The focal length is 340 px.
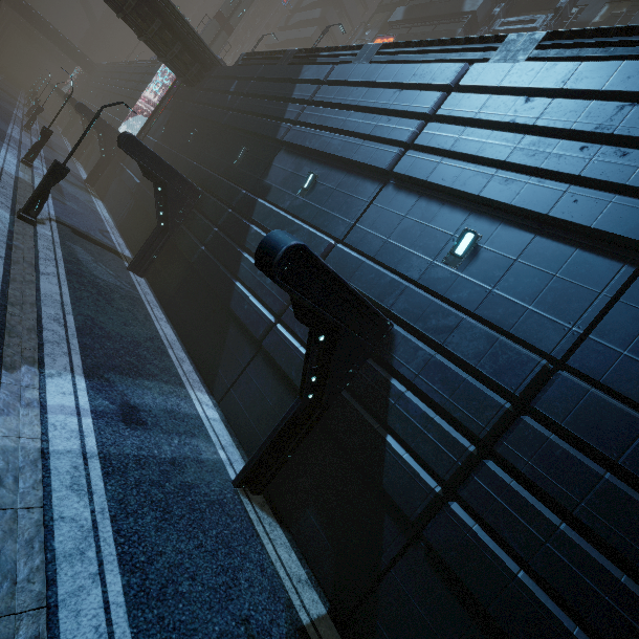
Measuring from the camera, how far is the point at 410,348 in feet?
23.0

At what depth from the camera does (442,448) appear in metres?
5.97

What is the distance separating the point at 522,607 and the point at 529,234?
6.22 metres

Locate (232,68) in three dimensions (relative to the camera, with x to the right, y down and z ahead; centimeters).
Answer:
(-507, -1447, 1937)

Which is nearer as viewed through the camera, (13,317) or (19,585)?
(19,585)

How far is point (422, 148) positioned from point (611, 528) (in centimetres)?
868

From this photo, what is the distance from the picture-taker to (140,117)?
1017 inches

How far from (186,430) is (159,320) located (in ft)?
20.1

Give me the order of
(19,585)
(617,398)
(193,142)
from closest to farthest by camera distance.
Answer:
(19,585), (617,398), (193,142)

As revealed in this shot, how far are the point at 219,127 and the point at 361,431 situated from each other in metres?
17.7

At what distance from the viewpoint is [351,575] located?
623cm

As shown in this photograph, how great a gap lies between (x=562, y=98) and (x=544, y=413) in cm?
664

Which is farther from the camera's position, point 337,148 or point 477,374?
point 337,148

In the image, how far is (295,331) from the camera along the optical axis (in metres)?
8.98

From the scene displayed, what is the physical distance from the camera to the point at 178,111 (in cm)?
2224

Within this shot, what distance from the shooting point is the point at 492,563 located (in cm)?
502

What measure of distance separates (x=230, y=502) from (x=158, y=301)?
401 inches

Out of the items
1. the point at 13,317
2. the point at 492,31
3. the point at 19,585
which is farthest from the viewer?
the point at 492,31

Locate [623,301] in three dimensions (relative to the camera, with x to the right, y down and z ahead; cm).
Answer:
(495, -30, 548)

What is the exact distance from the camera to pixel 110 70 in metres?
46.9

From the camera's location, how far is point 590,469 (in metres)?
4.81

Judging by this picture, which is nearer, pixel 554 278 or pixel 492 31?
pixel 554 278

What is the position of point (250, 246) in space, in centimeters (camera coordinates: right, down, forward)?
(-240, -253, 1165)
